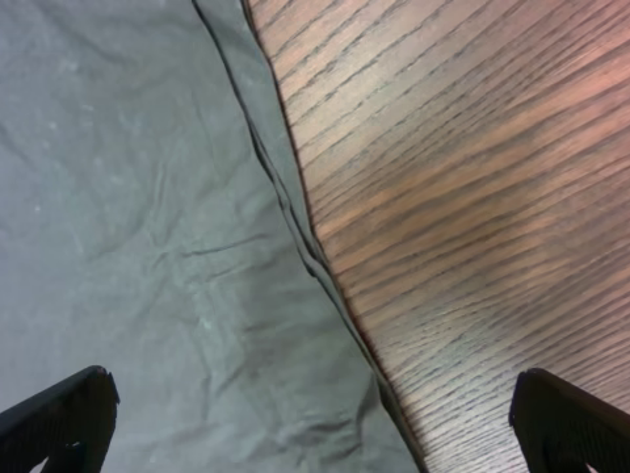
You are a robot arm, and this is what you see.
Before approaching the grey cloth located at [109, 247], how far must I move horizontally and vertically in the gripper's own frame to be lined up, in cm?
10.3 centimetres left; 2.3 centimetres down.

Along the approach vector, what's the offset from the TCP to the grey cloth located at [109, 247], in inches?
4.7 inches.

